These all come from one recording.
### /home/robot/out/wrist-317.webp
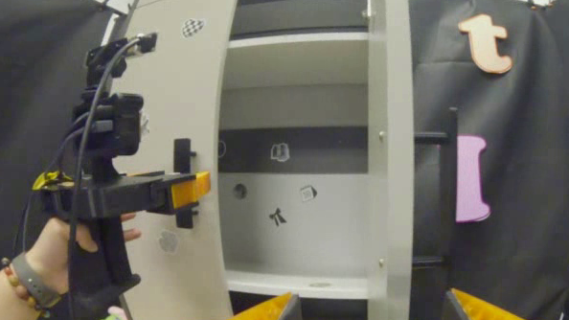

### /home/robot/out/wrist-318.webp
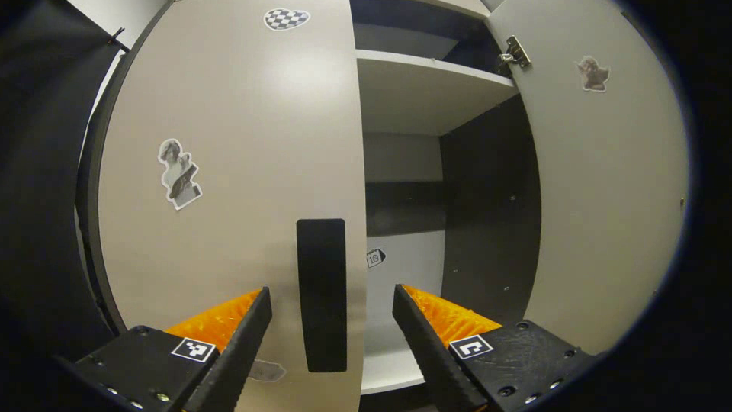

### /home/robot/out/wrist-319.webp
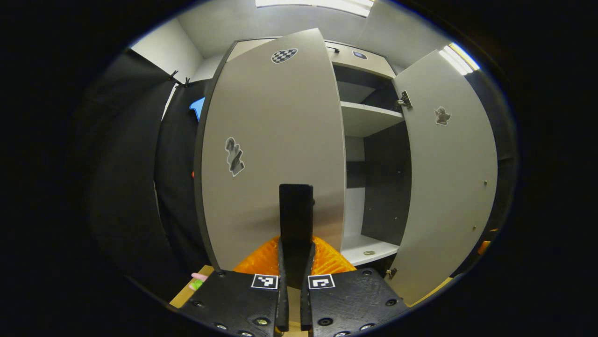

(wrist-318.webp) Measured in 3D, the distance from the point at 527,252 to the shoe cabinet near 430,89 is 10.9 inches.
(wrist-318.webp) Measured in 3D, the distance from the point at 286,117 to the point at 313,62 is 2.5 inches.
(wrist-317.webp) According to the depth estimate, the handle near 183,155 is 17.9 inches from the camera.
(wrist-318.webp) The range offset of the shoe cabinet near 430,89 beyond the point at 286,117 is 4.6 inches.
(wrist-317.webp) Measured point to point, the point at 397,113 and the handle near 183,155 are 14.1 inches apart.
